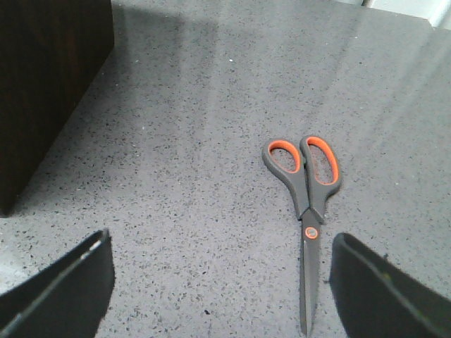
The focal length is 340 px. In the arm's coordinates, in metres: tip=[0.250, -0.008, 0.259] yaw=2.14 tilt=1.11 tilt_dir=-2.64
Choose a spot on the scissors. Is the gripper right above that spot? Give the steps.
Scissors: pixel (309, 191)
Where the gripper would land: below the picture
Gap right in the picture ~ 0.092 m
Gap up in the picture ~ 0.138 m
Picture right, in the arm's axes = (cos(yaw), sin(yaw)) = (cos(2.14), sin(2.14)) = (-0.539, 0.842)
Picture up, in the arm's axes = (-sin(yaw), cos(yaw)) = (-0.842, -0.539)
Move = gap right * picture right + gap up * picture up = 0.092 * (-0.539, 0.842) + 0.138 * (-0.842, -0.539) = (-0.166, 0.003) m
New position = tip + move = (0.250, -0.008) + (-0.166, 0.003) = (0.084, -0.005) m
Length of the move = sqrt((-0.166)**2 + 0.003**2) = 0.166 m
Lined up (within 0.02 m)? 0.166 >= 0.02, so no
